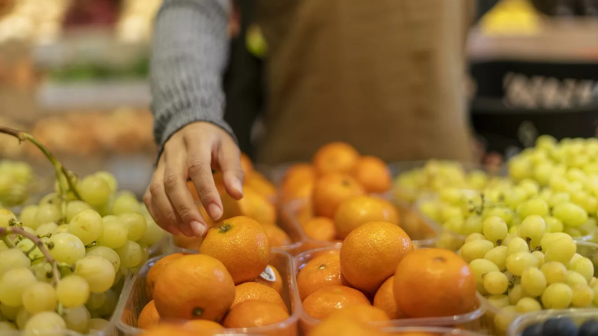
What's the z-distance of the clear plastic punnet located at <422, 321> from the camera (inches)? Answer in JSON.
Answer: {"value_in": 20.0}
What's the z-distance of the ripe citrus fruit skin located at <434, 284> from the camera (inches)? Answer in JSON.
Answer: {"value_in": 20.0}
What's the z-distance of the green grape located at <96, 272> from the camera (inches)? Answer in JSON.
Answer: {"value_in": 20.6}
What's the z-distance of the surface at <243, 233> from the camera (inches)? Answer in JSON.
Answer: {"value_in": 22.8}
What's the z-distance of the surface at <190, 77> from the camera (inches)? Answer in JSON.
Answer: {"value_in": 30.7}
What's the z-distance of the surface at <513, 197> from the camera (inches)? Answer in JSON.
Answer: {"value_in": 26.5}
